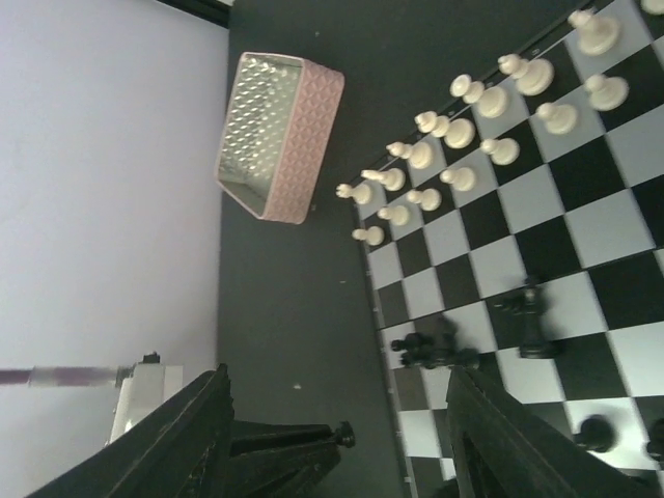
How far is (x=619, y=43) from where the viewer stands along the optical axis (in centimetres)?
20.4

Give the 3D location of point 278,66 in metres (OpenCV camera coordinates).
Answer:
(-0.064, -0.238, 0.526)

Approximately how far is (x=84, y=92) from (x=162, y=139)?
0.132 metres

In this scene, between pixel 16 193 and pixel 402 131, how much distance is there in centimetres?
56.4

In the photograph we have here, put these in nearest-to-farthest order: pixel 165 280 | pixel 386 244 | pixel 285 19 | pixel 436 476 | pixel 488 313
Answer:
1. pixel 488 313
2. pixel 436 476
3. pixel 386 244
4. pixel 285 19
5. pixel 165 280

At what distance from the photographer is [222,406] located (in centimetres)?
8.7

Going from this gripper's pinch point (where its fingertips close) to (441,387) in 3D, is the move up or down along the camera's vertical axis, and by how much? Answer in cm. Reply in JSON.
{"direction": "down", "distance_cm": 6.1}

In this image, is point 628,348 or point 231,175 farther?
point 231,175

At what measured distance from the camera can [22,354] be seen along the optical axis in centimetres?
57.3

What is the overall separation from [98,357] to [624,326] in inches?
26.58

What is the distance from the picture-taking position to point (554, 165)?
226 millimetres

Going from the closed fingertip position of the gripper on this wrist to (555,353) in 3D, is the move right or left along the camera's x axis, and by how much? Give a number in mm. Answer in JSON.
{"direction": "right", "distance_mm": 119}

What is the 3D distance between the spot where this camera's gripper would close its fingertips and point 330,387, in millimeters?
326

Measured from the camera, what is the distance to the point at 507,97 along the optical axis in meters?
0.250

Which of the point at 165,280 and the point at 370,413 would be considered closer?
the point at 370,413

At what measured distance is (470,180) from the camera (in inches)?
10.43

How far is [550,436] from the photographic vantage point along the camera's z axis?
6.0cm

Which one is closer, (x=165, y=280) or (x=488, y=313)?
(x=488, y=313)

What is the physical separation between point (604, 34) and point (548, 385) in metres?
0.185

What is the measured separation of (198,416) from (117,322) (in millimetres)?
659

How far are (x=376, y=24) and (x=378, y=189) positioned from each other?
0.169m

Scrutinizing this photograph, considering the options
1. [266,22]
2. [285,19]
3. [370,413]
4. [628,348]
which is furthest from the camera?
[266,22]

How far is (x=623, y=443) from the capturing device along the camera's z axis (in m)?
0.192

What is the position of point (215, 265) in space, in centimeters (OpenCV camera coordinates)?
(-20.6, 2.7, 74.5)

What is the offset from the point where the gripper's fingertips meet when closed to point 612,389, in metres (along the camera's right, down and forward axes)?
(0.137, 0.035, 0.102)

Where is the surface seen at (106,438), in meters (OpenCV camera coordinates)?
(-0.347, 0.295, 0.629)

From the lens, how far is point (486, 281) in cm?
25.7
